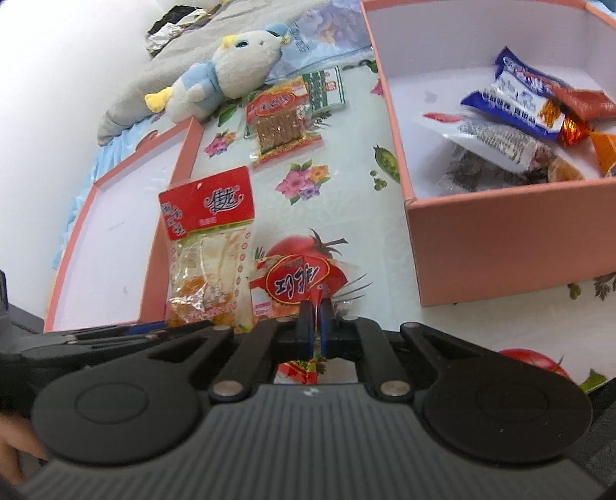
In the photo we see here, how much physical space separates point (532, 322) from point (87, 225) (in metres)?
0.70

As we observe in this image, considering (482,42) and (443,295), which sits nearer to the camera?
(443,295)

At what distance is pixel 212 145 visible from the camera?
40.6 cm

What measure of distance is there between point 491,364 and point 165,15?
2346 millimetres

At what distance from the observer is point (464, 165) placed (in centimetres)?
20.2

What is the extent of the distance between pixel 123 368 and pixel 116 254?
404 millimetres

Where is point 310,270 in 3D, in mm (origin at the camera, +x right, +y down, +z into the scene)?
(-1, 18, 163)

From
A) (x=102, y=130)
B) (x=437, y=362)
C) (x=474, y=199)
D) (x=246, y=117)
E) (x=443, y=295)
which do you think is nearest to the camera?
(x=437, y=362)

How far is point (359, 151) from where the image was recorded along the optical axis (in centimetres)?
28.7

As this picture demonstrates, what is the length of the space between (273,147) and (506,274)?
0.29 m

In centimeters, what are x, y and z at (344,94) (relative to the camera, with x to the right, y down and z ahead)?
(4.2, -19.3, 34.7)

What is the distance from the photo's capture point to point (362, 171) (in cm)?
27.1

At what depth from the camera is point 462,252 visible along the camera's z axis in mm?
115

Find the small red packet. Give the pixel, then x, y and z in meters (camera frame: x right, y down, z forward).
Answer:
(298, 279), at (-0.008, 0.024, 0.163)

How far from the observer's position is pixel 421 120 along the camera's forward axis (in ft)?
0.64

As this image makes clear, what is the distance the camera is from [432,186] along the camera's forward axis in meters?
0.23

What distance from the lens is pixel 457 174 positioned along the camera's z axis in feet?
0.67

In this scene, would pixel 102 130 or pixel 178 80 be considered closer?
pixel 178 80
